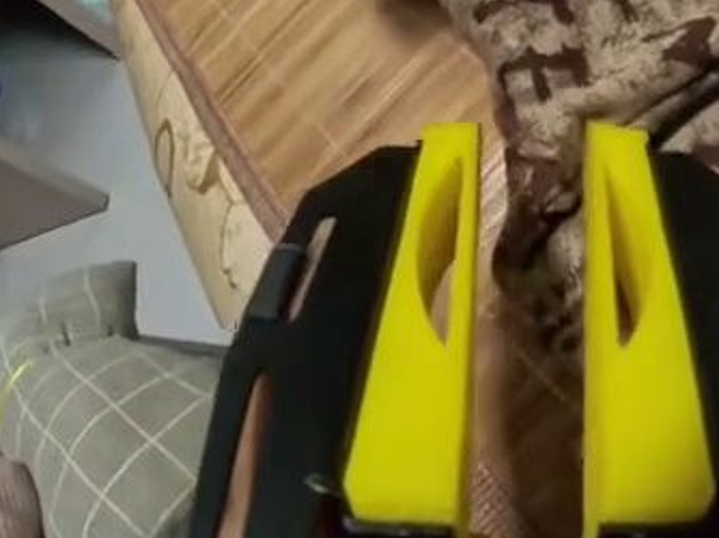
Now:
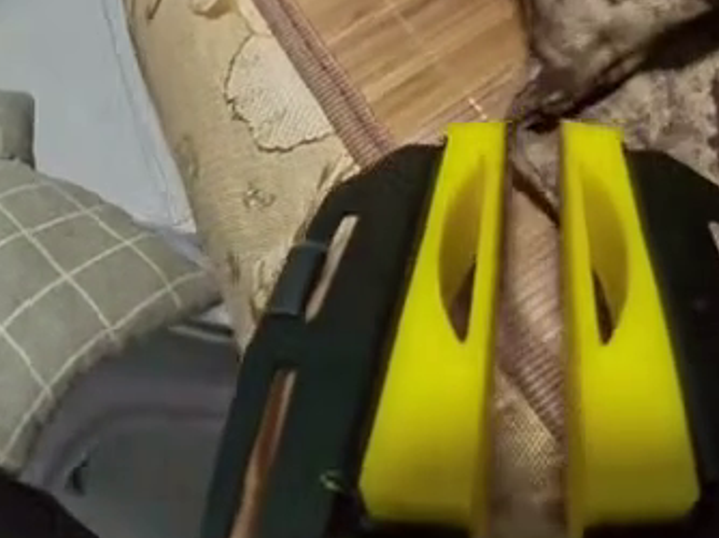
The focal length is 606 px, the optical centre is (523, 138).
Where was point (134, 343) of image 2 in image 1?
hidden
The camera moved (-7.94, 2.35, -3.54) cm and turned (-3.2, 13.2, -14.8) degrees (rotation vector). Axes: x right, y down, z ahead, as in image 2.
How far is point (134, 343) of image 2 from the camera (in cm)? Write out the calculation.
In image 1: hidden, so can't triangulate
Estimated depth ≈ 32.9 cm
